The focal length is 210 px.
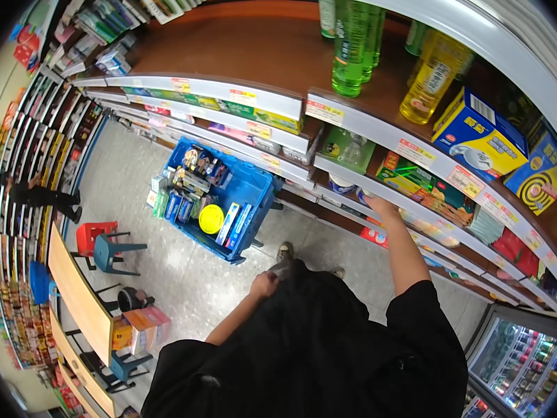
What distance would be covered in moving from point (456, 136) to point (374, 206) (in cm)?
40.4

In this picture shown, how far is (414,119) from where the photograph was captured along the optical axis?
257mm

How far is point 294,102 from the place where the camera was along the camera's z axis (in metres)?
0.33

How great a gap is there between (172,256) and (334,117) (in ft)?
6.52

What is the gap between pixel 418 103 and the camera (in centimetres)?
21.6

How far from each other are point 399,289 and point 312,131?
16.29 inches

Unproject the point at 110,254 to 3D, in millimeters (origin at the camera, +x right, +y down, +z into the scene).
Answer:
(-1599, 416, 1534)

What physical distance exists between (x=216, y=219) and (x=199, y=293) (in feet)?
3.82

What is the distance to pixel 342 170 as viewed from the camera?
0.53m

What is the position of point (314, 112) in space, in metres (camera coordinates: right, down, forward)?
(0.058, -0.157, 0.322)

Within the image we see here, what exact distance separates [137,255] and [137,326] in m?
0.85

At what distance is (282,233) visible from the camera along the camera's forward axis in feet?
5.35

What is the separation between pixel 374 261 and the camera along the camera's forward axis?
4.868 feet

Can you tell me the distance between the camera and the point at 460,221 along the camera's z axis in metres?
0.42

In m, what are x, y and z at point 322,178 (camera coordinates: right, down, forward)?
(0.170, -0.117, 0.805)

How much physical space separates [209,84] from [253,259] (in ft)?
4.62

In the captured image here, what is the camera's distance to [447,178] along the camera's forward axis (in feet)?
0.85

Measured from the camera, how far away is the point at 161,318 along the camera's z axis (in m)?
1.72
